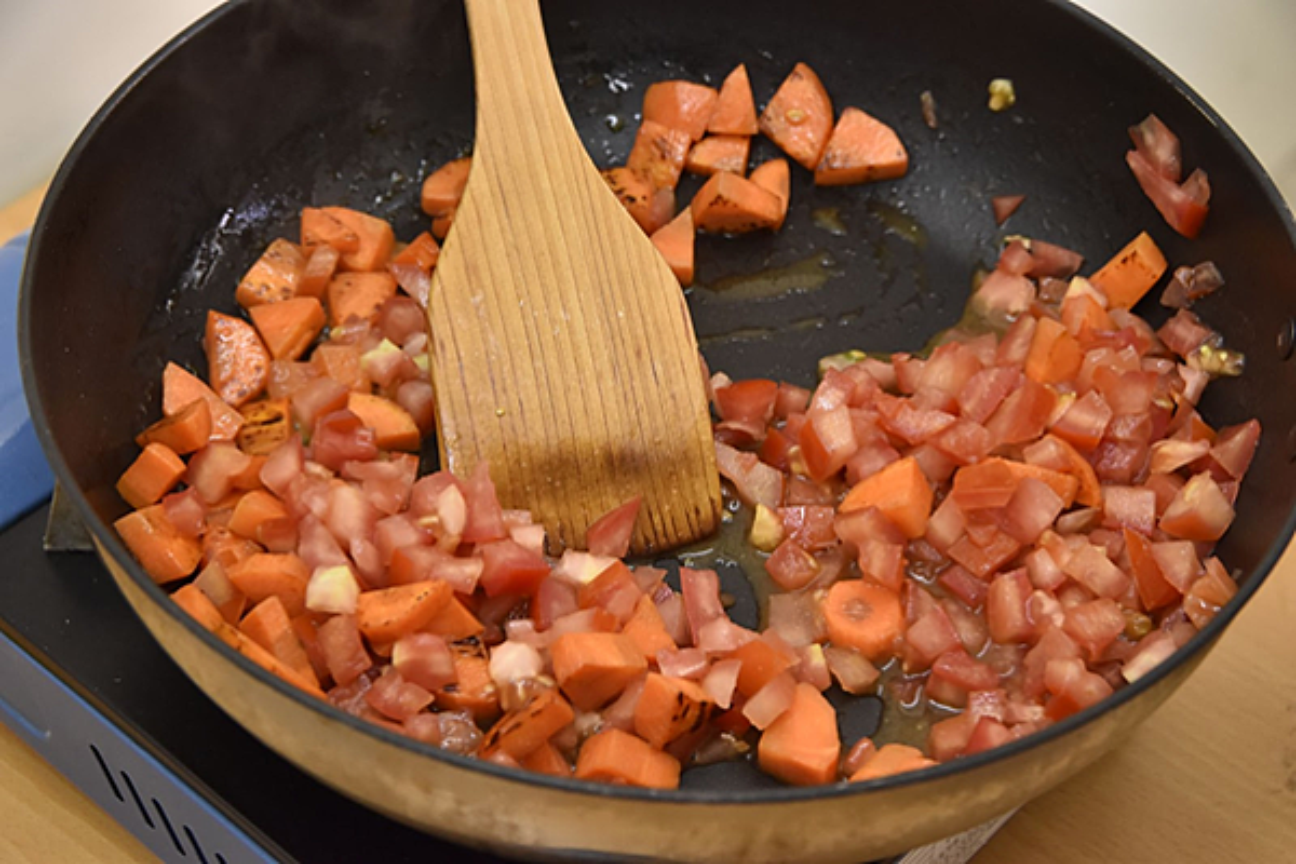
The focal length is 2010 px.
Question: From this vantage point, how far off is the diced carrot at (800, 117)?
Answer: 494 mm.

Question: Judging by the image, how wide do you think the diced carrot at (800, 117) is?
Answer: 17 mm.

Question: I need the length of the diced carrot at (800, 117).
Answer: 25 mm.

